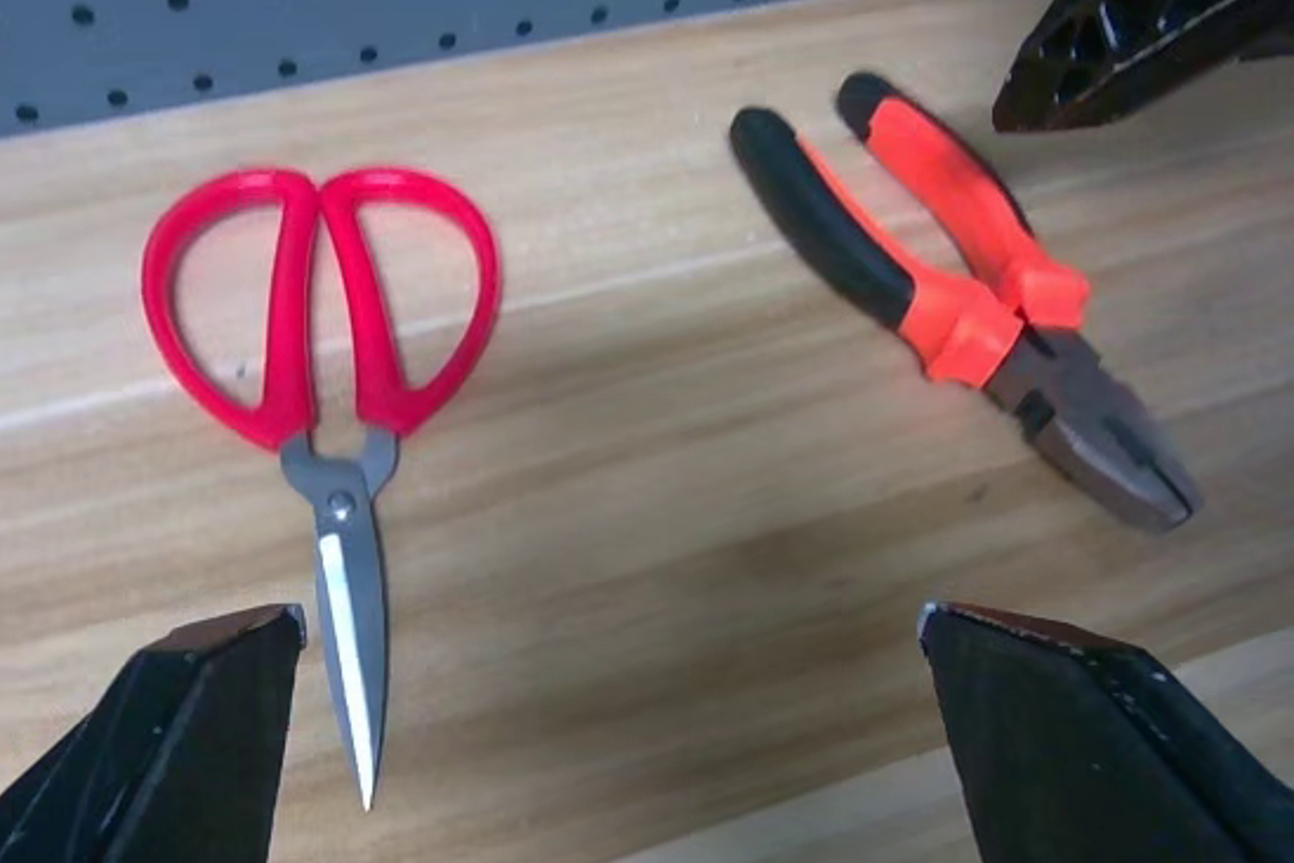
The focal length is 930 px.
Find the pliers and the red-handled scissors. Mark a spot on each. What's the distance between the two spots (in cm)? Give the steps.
Pliers: pixel (998, 333), depth ≈ 22.0 cm
Red-handled scissors: pixel (342, 486), depth ≈ 20.8 cm
Gap across the image ≈ 15.8 cm
Depth gap = 22.0 - 20.8 = 1.2 cm
Straight-line distance = √(gap across the image² + depth gap²) = √(15.8² + 1.2²) = 15.8 cm
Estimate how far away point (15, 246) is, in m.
0.24
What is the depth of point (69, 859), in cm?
6.1
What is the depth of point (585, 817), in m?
0.19
